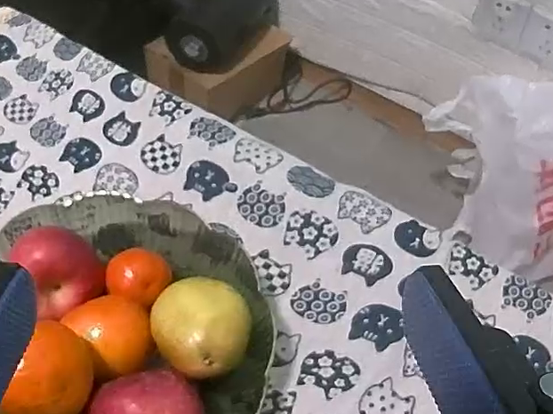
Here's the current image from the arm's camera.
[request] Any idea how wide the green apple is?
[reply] 2.4in.
